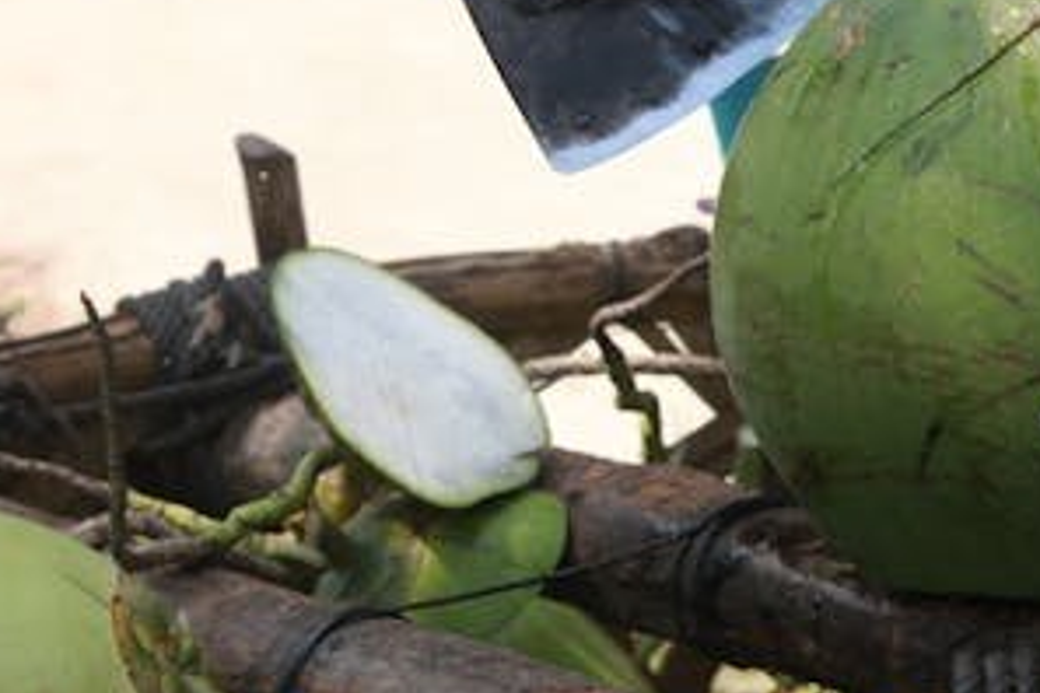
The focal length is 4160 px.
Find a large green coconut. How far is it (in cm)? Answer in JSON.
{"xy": [957, 267], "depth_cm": 126.7}
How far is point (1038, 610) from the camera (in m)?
1.34
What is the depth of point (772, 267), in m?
1.30
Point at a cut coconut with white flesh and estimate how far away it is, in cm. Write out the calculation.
Position in the image: (407, 379)
Endpoints: (274, 267), (530, 481)
Span in pixels = sqrt((530 - 274)^2 + (481 - 267)^2) = 334 px
Actual span: about 12.1 cm
Distance = focal length * actual span / span in pixels = 4160 * 12.1 / 334 = 150.7 cm
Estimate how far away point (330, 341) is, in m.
1.49
